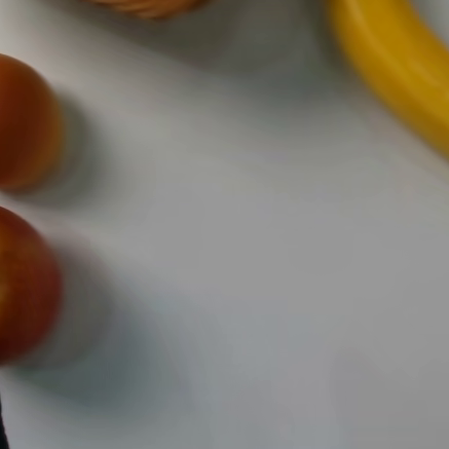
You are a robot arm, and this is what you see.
For pointing straight at the banana at pixel x=448, y=88, is the needed shift up or down in the camera frame?
Answer:
up
How far does the TCP still need to travel forward to reach the level of the banana at pixel x=448, y=88 (cm)? Round it. Leave out the unit.
Answer:
19
Estimate how far the banana at pixel x=448, y=88 sits to the left or right of the gripper tips. I need it in cm. Round it.
Answer:
11 to the right
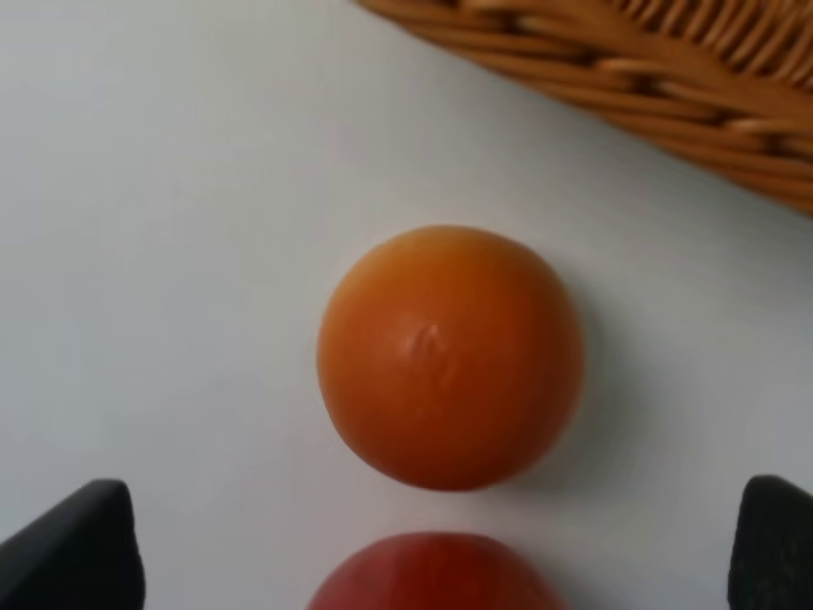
How far does the TCP still need to travel forward to reach the level of the orange at pixel x=450, y=355 (cm)? Round it. Leave out the unit.
Answer:
5
